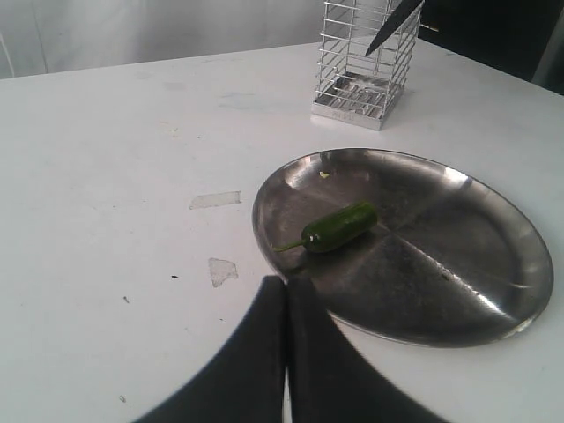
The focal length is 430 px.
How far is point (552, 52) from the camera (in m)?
2.05
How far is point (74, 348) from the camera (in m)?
0.27
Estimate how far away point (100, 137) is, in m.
0.50
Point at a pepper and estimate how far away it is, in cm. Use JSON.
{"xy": [331, 231], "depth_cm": 35.4}
